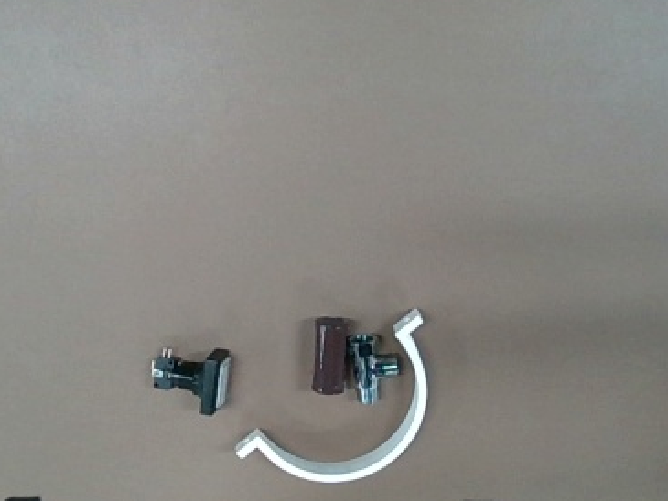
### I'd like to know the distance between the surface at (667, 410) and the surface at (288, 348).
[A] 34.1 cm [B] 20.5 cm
A

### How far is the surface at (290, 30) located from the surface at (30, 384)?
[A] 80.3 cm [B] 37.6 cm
B

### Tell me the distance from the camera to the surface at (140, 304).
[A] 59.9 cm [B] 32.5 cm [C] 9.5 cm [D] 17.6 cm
A

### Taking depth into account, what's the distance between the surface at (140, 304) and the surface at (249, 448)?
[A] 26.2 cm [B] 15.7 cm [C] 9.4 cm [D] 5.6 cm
B

